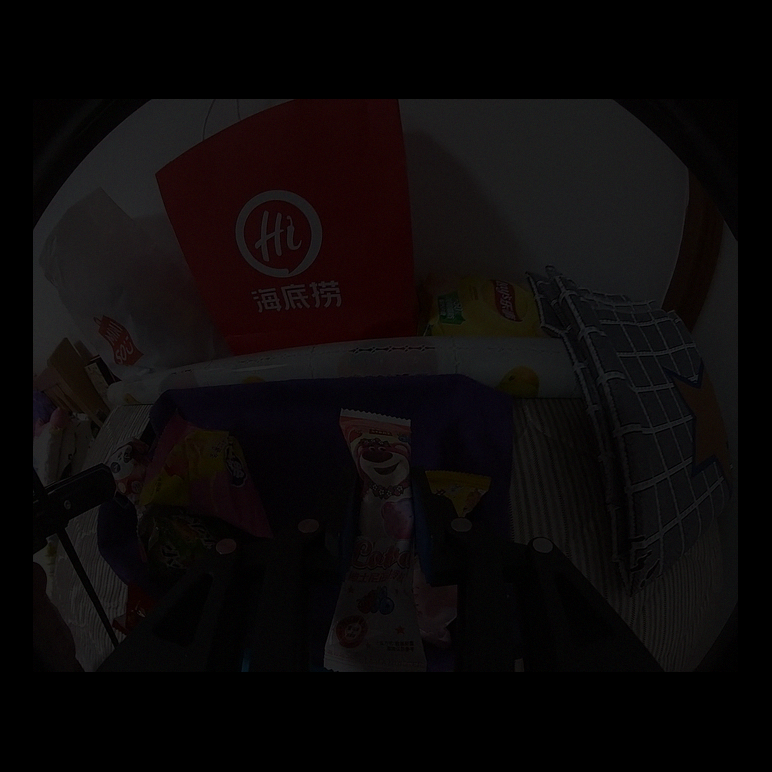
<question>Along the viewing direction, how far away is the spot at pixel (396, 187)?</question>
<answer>14.5cm</answer>
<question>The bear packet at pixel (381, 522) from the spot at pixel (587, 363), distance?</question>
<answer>21.0cm</answer>
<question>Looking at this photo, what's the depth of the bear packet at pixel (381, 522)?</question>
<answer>9.7cm</answer>
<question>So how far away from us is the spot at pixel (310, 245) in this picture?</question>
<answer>19.1cm</answer>
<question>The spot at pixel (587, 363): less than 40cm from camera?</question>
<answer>yes</answer>
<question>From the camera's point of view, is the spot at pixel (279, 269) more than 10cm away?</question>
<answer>yes</answer>
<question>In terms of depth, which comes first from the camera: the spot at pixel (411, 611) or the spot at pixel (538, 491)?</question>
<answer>the spot at pixel (411, 611)</answer>
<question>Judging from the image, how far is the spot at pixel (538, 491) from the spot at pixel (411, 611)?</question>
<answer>15.2cm</answer>
